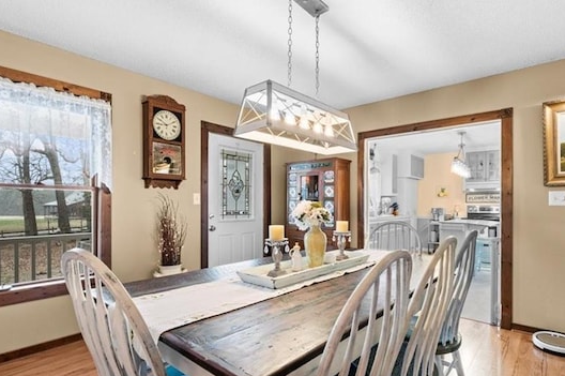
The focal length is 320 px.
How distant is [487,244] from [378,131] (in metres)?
2.66

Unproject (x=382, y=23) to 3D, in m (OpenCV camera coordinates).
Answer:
(0.68, -1.10, 2.13)

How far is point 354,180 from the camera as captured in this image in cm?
392

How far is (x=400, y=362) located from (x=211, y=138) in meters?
3.15

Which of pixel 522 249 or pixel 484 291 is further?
pixel 484 291

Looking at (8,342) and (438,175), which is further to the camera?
(438,175)

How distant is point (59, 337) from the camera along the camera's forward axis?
265 centimetres

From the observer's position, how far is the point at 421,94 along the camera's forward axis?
11.2ft

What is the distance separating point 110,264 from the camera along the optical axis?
116 inches

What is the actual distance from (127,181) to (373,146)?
431cm

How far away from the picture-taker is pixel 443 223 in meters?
5.15

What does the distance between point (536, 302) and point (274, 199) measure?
312 centimetres

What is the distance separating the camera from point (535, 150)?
2.69 metres

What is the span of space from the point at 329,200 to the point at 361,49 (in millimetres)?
1897

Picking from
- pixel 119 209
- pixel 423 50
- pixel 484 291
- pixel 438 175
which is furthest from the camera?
pixel 438 175

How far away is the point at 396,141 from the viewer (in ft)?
19.2

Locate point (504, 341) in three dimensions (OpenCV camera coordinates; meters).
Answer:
(1.86, 1.28, 2.48)

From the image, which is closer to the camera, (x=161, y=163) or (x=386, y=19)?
(x=386, y=19)

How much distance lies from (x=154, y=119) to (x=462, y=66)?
292 cm

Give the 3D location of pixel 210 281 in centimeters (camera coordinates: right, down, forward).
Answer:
(-39, 51, 175)

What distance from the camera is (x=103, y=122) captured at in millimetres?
2920

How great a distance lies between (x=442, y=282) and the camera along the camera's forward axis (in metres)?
1.20

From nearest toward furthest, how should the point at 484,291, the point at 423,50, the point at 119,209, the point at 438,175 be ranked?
the point at 423,50 < the point at 119,209 < the point at 484,291 < the point at 438,175
